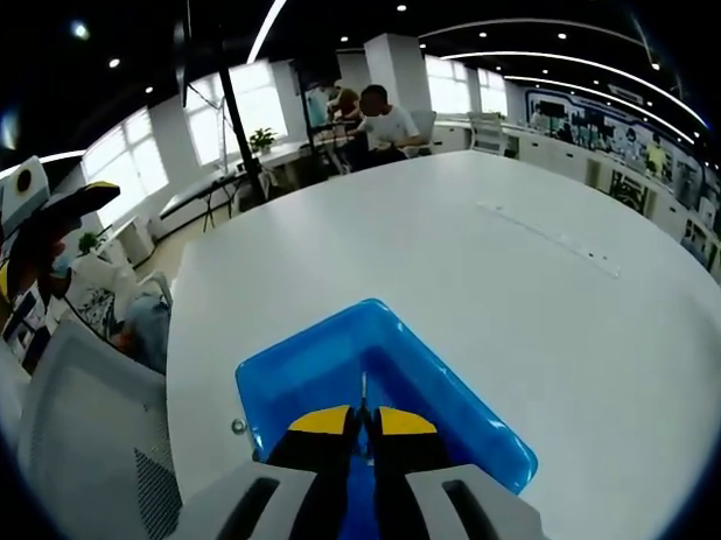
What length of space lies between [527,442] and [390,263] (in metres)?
0.26

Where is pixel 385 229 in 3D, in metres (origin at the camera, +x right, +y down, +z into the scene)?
(0.041, -0.067, 0.397)

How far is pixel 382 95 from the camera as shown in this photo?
1.53 metres

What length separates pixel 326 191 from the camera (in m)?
0.63

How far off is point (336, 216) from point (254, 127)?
3922 mm

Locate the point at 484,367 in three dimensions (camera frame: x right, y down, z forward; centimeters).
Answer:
(10.5, 8.1, 17.6)

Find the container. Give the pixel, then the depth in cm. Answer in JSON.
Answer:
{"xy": [334, 346], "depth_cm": 18.7}

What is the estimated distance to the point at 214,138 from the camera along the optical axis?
2988mm

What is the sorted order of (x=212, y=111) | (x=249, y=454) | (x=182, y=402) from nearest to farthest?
(x=249, y=454), (x=182, y=402), (x=212, y=111)

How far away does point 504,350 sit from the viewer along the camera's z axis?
18.4 cm

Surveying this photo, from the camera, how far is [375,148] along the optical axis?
6.495ft

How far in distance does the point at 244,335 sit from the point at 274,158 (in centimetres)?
197.2

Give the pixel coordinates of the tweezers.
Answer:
(363, 391)

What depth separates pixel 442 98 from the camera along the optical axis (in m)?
4.10

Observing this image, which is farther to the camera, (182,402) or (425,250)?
(425,250)

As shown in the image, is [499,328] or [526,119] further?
[526,119]

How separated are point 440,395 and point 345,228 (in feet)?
1.09

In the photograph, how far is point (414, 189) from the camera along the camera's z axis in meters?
0.55

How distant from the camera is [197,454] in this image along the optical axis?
134 mm
